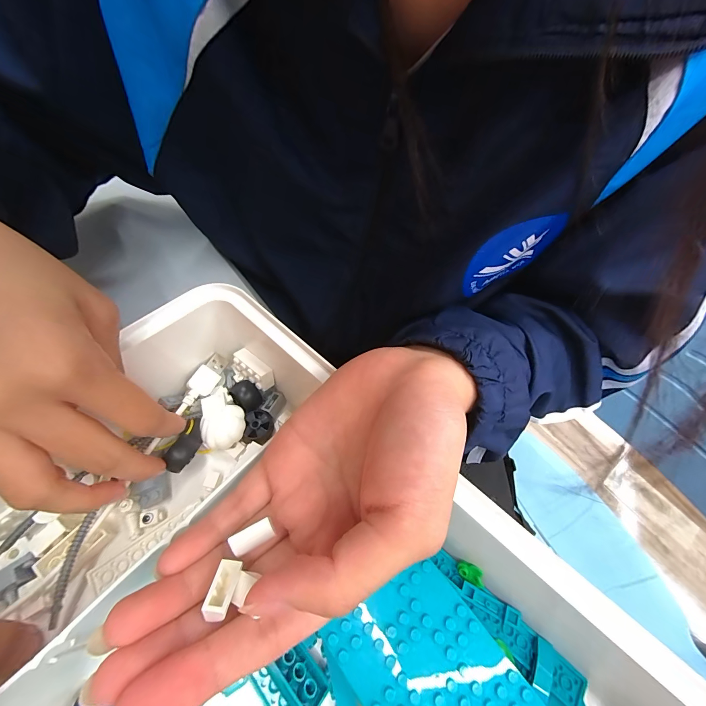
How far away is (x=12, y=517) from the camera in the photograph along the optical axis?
6.91 inches

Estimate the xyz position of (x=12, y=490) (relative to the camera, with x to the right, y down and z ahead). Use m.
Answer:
(-0.137, 0.055, 0.128)

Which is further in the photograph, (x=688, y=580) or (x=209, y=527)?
(x=688, y=580)

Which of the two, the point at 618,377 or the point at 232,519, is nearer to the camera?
the point at 232,519

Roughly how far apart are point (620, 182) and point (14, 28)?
13.45 inches

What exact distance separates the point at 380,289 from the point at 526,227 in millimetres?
107

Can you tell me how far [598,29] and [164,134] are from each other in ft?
0.80

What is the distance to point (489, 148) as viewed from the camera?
0.17 meters

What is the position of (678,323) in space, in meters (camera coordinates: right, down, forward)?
(0.215, -0.020, 0.209)

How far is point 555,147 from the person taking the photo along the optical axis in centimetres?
15.6

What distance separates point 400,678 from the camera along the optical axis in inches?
5.77

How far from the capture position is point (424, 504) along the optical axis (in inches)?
4.01

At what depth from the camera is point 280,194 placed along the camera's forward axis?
0.24m

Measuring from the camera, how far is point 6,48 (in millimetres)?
178

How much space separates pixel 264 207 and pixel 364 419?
19.6cm

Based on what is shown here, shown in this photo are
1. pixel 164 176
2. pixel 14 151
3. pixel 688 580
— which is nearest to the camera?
pixel 14 151

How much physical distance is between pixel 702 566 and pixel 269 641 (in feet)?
3.71

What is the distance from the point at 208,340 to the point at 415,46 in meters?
0.20

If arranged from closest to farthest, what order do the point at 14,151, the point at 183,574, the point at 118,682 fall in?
1. the point at 118,682
2. the point at 183,574
3. the point at 14,151

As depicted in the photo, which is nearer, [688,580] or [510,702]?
[510,702]

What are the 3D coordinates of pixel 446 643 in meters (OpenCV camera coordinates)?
(0.045, 0.139, 0.153)

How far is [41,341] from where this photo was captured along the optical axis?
11.8cm

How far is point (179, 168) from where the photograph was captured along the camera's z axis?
0.23 meters
